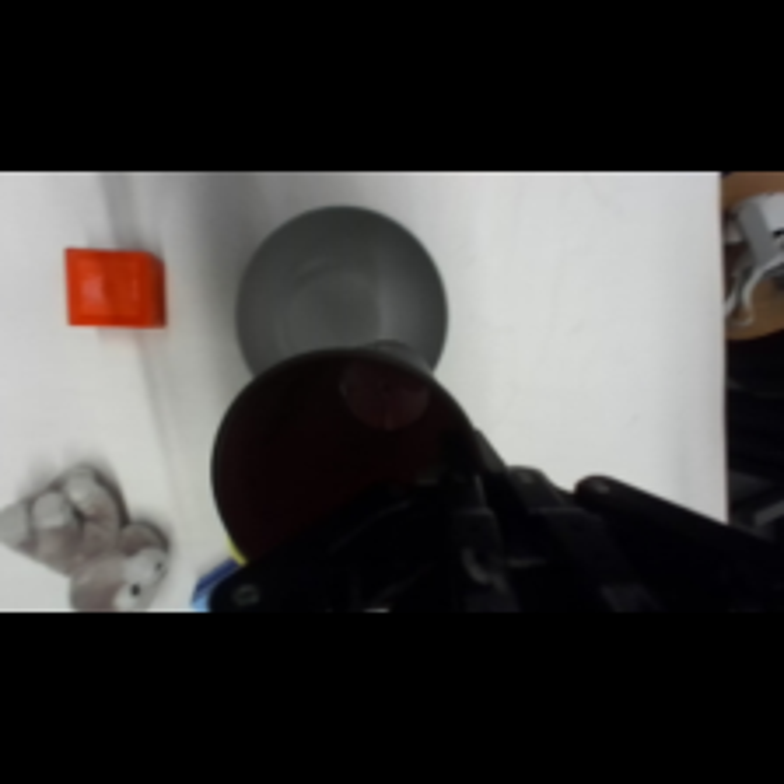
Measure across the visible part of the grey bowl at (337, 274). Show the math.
True size ≈ 16.8 cm
Edges: (244, 292), (444, 284)
Size in pixels = √((444 − 244)² + (292 − 284)²) = 200 px
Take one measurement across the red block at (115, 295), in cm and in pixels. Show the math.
True size ≈ 5.4 cm
Edges: (115, 253), (115, 327)
Size in pixels = 327 − 253 = 74 px
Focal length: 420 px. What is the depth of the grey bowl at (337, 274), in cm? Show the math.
Depth = focal length × true size ÷ size in pixels = 420 × 16.8 ÷ 200 = 35.3 cm
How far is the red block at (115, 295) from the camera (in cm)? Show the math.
Depth = focal length × true size ÷ size in pixels = 420 × 5.4 ÷ 74 = 30.6 cm
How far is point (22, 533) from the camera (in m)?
0.306
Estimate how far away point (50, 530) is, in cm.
30.7
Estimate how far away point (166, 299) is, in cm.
36.0
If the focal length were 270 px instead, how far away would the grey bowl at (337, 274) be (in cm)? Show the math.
Depth = focal length × true size ÷ size in pixels = 270 × 16.8 ÷ 200 = 22.7 cm
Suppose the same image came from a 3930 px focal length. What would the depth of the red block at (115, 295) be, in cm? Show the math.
Depth = focal length × true size ÷ size in pixels = 3930 × 5.4 ÷ 74 = 286.8 cm
